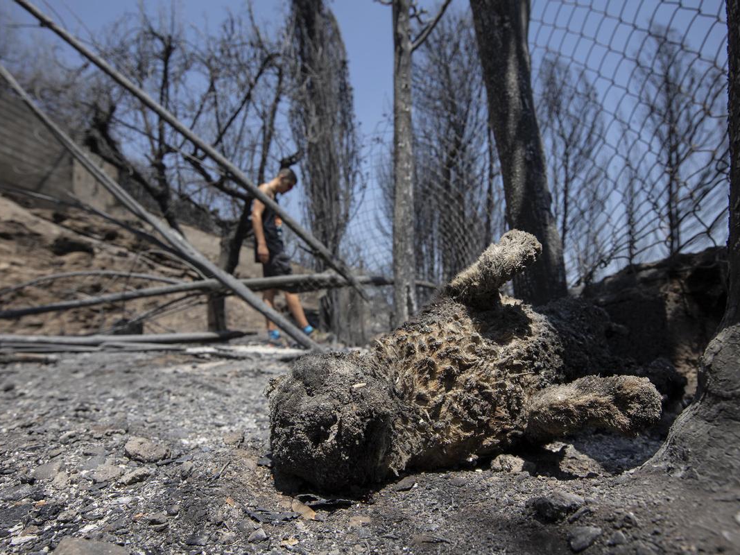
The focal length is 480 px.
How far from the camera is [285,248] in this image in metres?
5.27

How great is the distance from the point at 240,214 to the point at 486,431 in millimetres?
5746

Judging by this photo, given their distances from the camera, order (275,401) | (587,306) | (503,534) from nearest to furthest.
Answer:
(503,534) → (275,401) → (587,306)

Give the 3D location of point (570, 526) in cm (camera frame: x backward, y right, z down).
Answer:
(-102, 43, 53)

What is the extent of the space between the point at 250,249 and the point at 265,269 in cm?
481

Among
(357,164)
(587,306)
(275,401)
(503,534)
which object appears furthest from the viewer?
(357,164)

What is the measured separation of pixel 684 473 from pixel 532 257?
76 centimetres

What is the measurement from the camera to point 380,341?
1.68 metres

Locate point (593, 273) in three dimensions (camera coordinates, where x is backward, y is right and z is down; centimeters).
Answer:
(-257, 120, -2)

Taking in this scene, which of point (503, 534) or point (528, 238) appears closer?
point (503, 534)

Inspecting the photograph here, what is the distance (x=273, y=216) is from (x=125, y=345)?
1.84 meters

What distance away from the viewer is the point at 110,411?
2.23 m

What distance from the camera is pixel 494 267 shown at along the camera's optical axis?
1550 millimetres

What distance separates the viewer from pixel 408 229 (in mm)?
3040

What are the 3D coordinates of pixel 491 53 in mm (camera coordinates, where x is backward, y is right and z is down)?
(-2231, 564, -1038)

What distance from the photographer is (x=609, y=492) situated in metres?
1.11

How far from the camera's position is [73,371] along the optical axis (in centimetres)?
344

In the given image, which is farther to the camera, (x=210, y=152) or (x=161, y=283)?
(x=161, y=283)

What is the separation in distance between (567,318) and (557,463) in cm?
52

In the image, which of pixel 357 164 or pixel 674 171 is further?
pixel 357 164

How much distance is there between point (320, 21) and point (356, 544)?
5.68 meters

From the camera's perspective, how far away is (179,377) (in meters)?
3.01

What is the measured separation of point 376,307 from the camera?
4.35 metres
